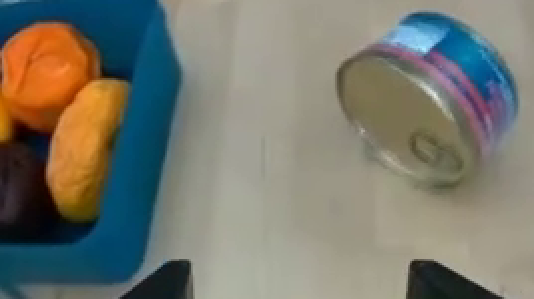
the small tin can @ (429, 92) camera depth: 29.8 cm.
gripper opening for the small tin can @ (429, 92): 8.3 cm.
